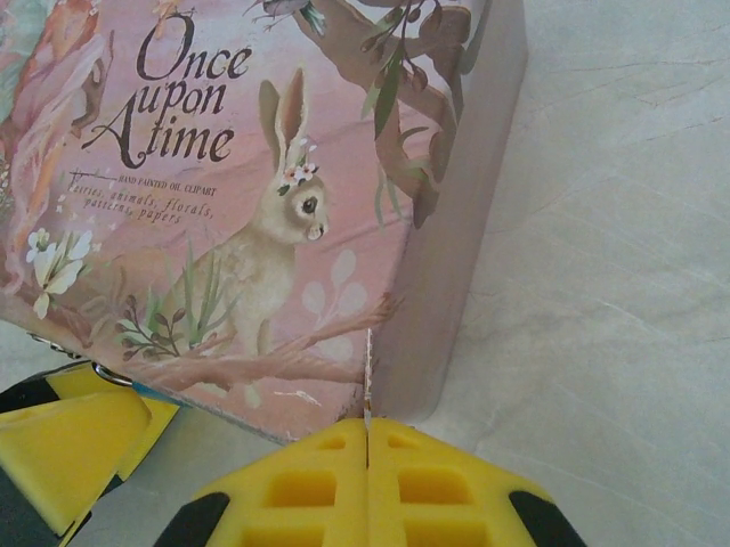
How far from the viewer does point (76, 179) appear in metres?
0.158

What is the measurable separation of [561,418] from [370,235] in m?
0.104

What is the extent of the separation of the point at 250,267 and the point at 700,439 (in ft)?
0.485

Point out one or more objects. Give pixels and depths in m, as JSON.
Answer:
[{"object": "desk", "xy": [593, 286], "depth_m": 0.163}, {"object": "pink tin", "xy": [229, 171], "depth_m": 0.129}, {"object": "key", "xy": [367, 377], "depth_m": 0.098}]

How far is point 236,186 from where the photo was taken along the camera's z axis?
127 mm

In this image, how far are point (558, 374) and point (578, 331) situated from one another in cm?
1.7

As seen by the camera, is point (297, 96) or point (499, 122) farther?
point (499, 122)

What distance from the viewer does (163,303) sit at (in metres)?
0.128

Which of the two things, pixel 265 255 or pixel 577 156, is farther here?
pixel 577 156

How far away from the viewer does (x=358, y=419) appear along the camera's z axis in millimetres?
89

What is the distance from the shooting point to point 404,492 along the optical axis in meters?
0.073

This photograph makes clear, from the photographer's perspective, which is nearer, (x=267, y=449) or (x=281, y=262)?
(x=281, y=262)

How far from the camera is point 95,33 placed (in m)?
0.174

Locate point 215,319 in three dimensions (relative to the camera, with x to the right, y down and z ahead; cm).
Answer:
(-3.8, 1.2, 11.9)

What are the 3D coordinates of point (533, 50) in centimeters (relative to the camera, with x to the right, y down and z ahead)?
(7.6, -9.9, 19.5)

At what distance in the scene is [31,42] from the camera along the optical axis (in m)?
0.194

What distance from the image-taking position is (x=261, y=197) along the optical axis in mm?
122

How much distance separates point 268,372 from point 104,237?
8.0 cm
